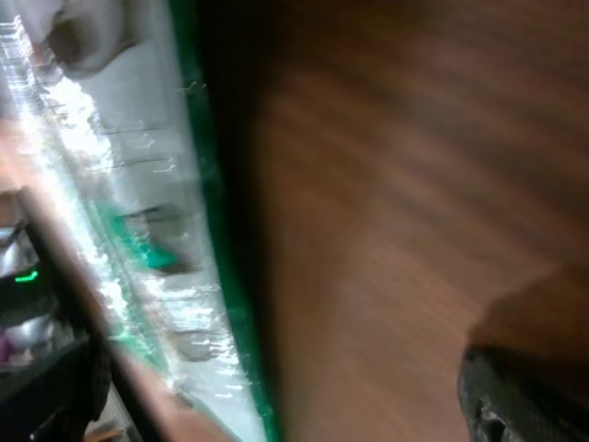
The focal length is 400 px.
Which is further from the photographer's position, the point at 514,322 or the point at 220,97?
the point at 220,97

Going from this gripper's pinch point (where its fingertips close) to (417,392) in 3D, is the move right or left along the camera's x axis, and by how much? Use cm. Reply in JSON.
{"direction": "right", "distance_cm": 3.9}

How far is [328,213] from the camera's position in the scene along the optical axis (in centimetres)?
12.5

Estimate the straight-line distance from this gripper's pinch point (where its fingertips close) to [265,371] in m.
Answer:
0.09

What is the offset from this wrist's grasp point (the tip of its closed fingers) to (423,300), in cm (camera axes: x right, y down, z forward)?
(3.8, -1.3, 1.2)

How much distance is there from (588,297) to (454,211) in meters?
0.03

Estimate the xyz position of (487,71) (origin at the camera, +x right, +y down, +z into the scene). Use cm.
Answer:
(4.0, -3.1, 8.3)

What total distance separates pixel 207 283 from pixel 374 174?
0.237 feet

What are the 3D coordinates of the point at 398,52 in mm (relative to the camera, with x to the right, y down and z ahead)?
(25, -40, 95)

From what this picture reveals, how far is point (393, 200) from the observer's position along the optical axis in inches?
4.19

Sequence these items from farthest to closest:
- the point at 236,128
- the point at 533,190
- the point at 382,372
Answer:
the point at 236,128, the point at 382,372, the point at 533,190

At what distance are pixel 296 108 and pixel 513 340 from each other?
0.279 feet

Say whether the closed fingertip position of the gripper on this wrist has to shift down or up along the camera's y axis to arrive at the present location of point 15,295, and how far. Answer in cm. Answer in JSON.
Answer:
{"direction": "down", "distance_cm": 5.0}

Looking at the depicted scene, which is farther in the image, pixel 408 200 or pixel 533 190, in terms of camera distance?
pixel 408 200

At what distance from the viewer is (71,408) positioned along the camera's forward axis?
7.9cm

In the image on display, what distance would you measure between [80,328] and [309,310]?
0.39m

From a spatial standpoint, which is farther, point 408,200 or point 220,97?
point 220,97

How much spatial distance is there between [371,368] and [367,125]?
0.08 meters

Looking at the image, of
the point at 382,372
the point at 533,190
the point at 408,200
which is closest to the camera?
the point at 533,190

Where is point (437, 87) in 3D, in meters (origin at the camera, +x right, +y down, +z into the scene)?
(0.032, -0.030, 0.091)

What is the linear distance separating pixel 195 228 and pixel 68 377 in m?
0.06

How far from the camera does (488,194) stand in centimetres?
8.9

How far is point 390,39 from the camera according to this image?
3.76 inches

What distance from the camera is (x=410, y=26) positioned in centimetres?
9.1

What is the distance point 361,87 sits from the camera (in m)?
0.10

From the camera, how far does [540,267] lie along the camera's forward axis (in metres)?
0.09

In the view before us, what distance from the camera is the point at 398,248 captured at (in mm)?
109
